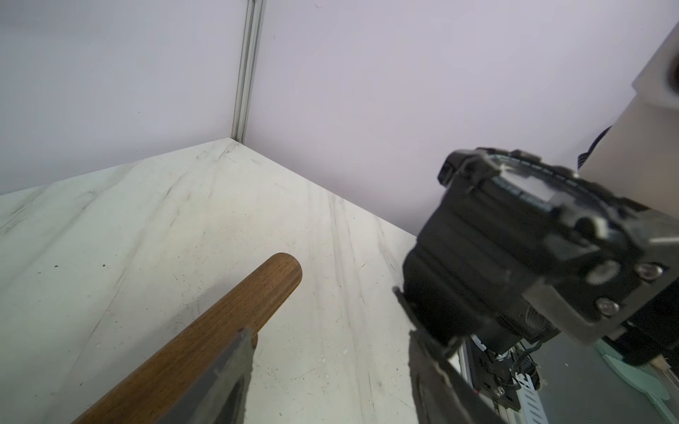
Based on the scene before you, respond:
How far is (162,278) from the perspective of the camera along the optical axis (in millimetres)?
325

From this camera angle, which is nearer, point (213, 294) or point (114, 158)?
point (213, 294)

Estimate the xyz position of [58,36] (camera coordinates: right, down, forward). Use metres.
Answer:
(-0.390, -0.230, 0.337)

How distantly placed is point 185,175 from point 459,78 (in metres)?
0.657

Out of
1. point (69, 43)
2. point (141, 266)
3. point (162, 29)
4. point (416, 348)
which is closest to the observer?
point (416, 348)

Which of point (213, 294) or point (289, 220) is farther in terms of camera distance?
point (289, 220)

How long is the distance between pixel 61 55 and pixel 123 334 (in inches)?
15.25

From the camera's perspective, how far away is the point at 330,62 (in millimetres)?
631

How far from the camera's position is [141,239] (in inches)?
14.15

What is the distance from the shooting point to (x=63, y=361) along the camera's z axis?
22.9 cm

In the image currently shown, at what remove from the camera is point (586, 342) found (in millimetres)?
113

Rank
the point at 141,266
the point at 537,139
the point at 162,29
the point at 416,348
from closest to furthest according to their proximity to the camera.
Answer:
the point at 416,348, the point at 141,266, the point at 162,29, the point at 537,139

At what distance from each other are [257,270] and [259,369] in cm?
11.0

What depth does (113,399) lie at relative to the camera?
161mm

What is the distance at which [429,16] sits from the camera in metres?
0.534

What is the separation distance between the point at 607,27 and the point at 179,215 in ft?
2.863

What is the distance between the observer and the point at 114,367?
0.786 feet

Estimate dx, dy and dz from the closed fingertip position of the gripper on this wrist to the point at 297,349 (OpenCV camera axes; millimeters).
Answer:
(-49, 124, 221)

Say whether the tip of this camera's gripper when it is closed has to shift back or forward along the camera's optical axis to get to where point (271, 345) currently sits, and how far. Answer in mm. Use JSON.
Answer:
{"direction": "forward", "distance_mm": 214}

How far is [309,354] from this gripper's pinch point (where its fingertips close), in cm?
26.0

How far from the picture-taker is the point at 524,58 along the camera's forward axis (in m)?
0.514

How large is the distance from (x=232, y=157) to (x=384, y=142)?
419 millimetres

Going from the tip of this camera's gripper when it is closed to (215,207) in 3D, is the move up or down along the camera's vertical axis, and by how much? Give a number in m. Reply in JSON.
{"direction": "up", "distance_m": 0.053}

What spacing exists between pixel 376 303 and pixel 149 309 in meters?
0.333

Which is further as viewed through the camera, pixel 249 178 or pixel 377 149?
pixel 377 149

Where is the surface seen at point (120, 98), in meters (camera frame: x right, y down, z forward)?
(-0.394, -0.192, 0.439)

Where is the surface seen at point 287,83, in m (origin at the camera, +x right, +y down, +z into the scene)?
(-0.133, -0.337, 0.685)
